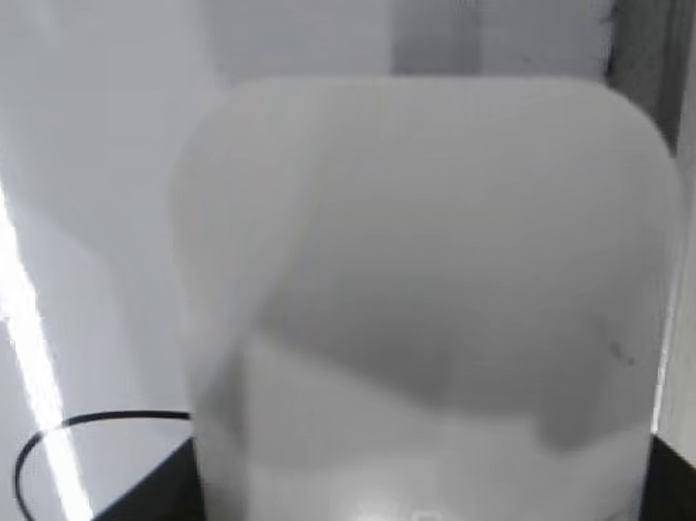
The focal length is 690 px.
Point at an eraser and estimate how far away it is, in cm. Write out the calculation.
Location: (424, 354)
Edge pixels: (189, 378), (654, 378)
Span in pixels = 654 - 189 = 465 px
Actual span ≈ 6.0 cm
Depth = focal length × actual span / span in pixels = 690 × 6.0 / 465 = 8.9 cm
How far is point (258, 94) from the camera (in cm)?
7.7
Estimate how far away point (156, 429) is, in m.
0.167
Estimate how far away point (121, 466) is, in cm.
17.2
